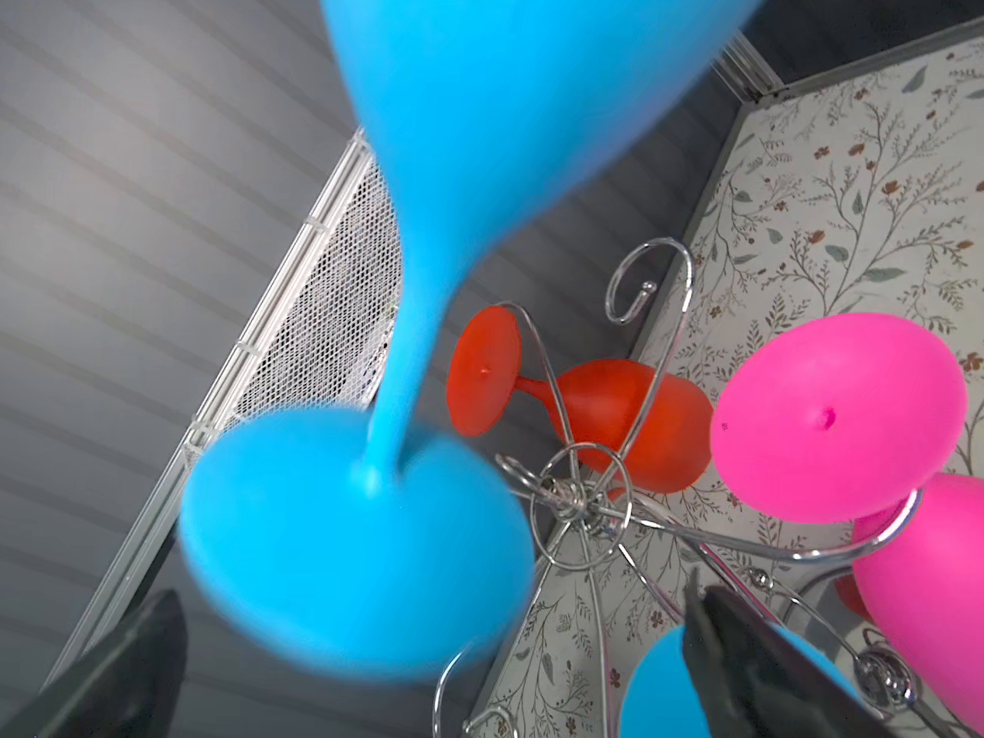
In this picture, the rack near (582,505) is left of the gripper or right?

Right

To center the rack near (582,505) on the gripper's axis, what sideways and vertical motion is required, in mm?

Right 68 mm, down 91 mm

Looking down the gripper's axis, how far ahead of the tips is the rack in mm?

115 mm

